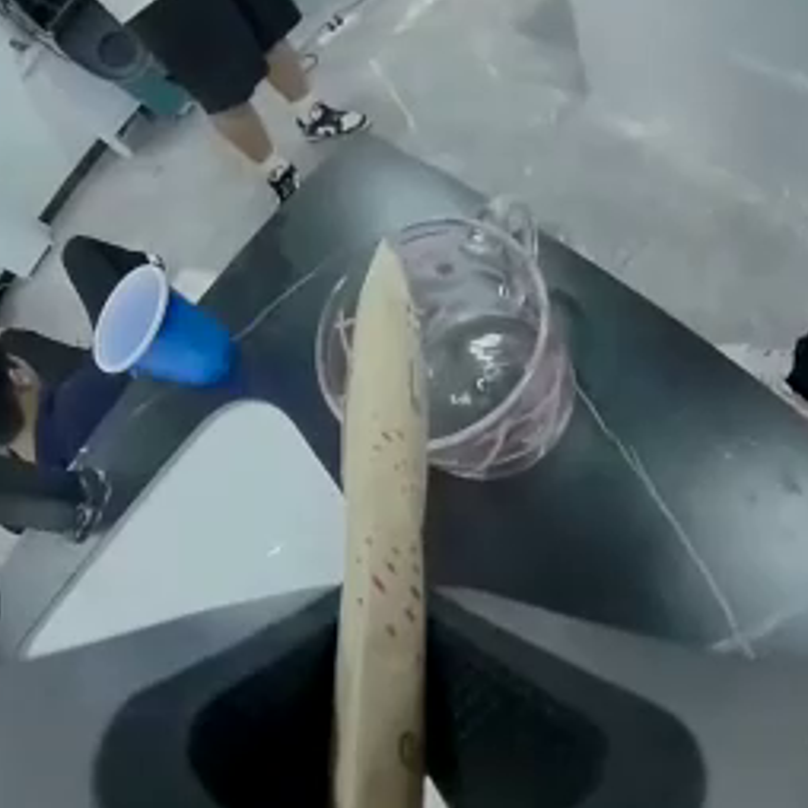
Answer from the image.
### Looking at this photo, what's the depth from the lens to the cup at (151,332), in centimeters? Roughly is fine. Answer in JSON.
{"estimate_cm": 27}

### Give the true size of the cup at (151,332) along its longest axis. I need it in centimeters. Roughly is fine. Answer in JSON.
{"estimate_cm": 9}

